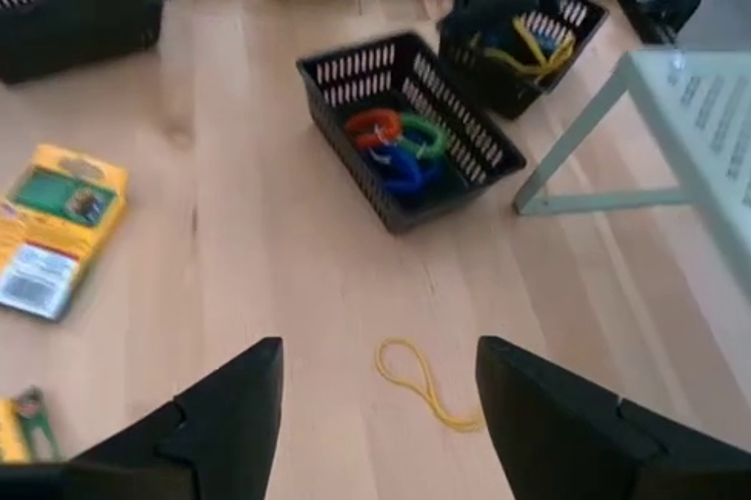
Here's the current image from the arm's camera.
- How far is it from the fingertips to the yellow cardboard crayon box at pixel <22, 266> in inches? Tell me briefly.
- I'd put it at 11.5in.
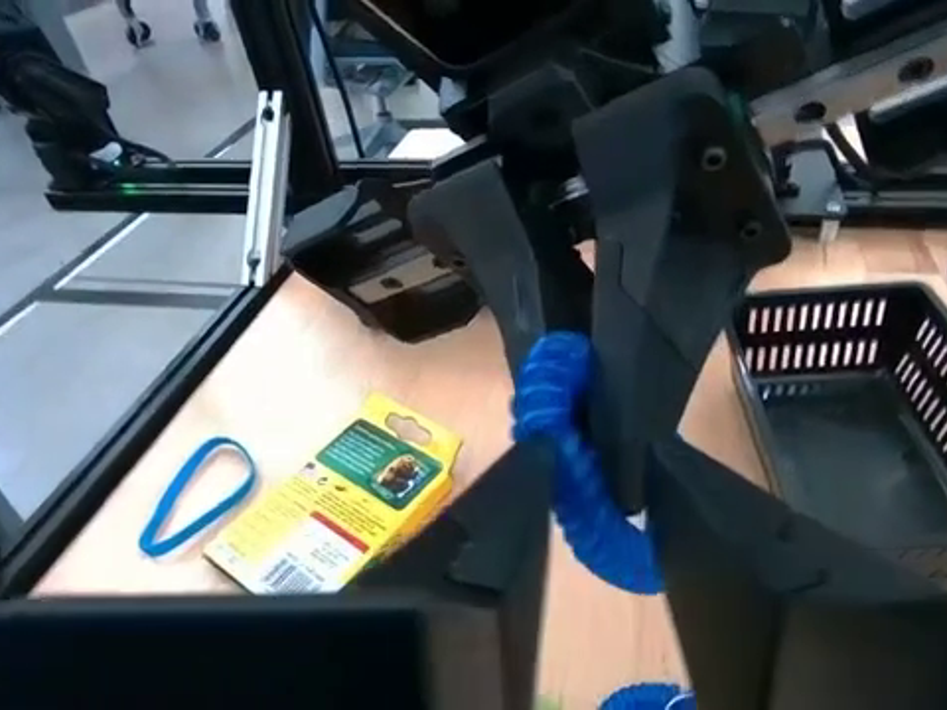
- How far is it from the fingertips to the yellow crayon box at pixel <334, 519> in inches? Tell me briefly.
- I'd put it at 9.0in.
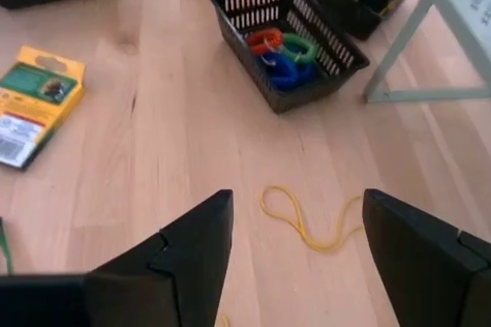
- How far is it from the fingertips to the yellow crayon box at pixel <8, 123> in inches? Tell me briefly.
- I'd put it at 11.9in.
